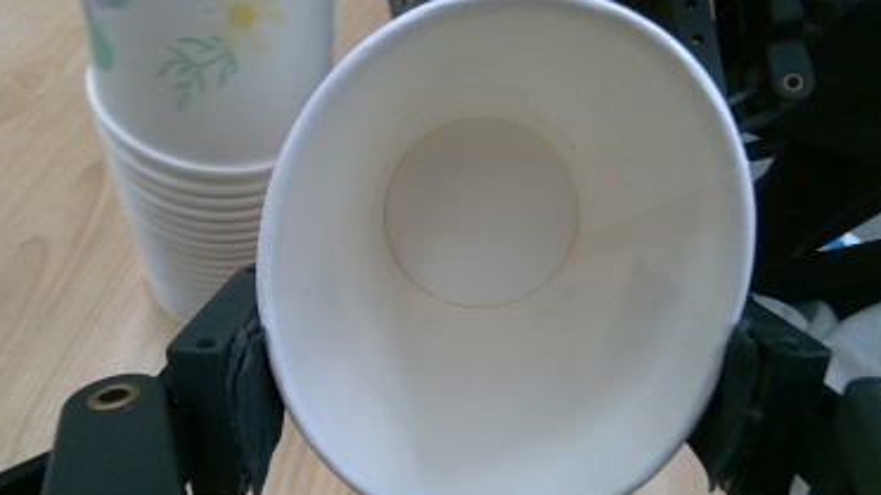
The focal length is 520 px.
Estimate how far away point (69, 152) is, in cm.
25.3
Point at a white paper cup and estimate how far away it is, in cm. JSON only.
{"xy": [507, 256], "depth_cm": 12.2}
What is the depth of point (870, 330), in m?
0.296
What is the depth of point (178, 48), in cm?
11.7
